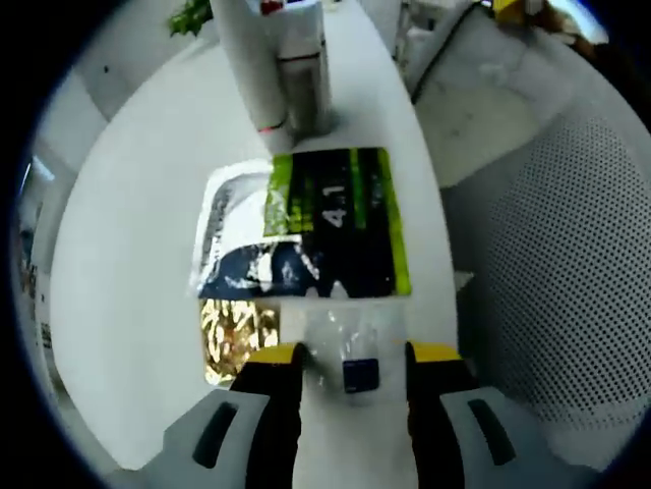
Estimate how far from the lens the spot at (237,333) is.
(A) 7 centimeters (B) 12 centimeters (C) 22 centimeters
B
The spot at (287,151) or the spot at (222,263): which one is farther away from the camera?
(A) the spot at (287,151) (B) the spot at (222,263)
A
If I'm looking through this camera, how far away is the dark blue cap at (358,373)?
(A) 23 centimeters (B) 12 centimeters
B
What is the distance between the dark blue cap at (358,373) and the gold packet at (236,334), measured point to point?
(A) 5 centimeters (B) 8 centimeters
B
